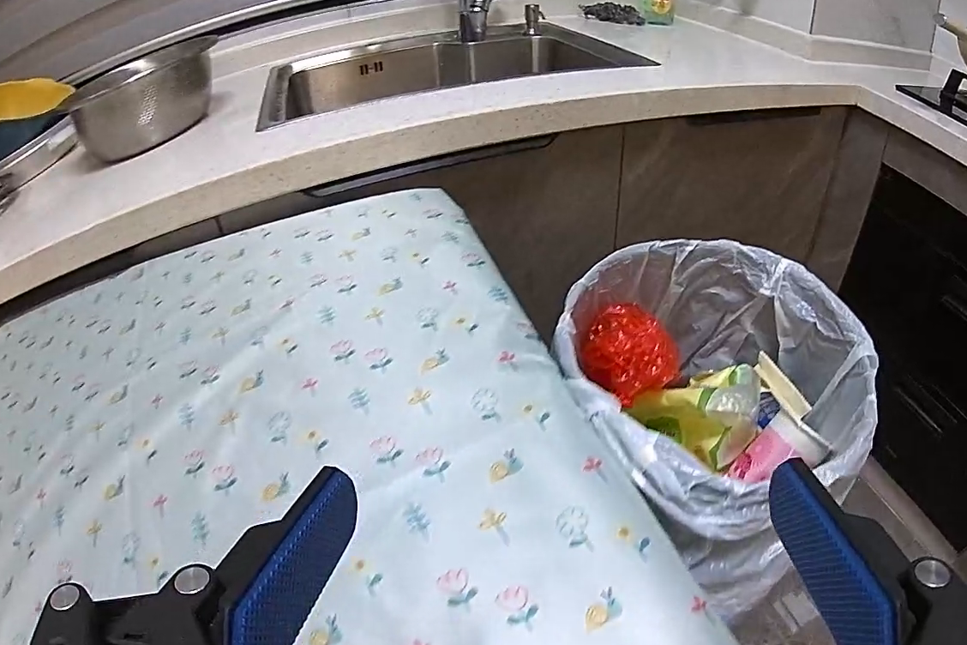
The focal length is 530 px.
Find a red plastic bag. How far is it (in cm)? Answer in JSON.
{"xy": [630, 354], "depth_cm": 40.0}
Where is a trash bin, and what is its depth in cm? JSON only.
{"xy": [729, 304], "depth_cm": 47.8}
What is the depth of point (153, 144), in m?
0.535
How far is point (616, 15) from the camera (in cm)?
100.2
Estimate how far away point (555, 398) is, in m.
0.323
